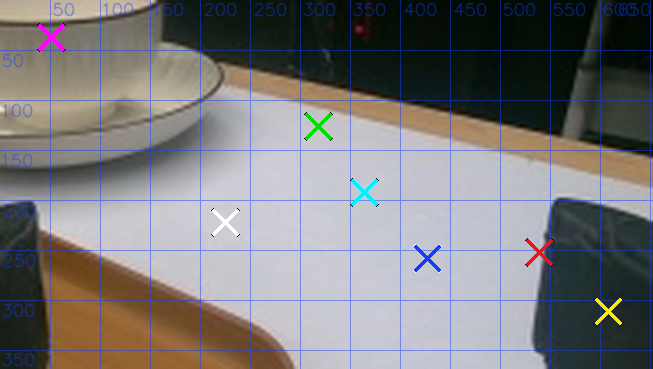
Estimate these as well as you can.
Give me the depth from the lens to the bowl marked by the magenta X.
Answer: Looks like 320 millimeters.
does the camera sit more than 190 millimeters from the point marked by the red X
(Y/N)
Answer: Y
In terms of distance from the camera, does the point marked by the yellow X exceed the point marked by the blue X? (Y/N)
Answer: N
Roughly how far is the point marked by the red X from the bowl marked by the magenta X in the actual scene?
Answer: 235 millimeters or so.
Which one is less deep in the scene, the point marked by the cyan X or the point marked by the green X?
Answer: The point marked by the cyan X sits closer.
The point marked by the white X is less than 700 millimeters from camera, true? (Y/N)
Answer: Y
